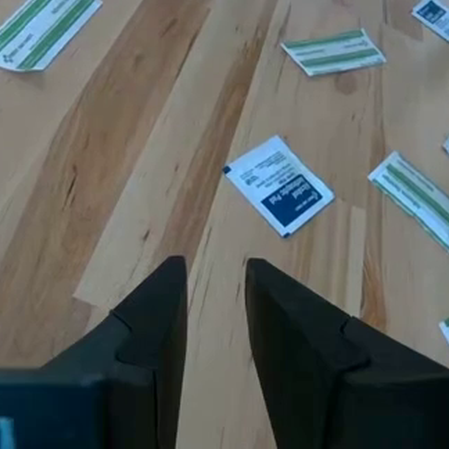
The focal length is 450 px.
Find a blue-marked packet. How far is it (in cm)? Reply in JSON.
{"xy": [273, 179], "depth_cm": 25.2}
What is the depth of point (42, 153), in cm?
21.8
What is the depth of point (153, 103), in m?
0.256
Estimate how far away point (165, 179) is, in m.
0.231
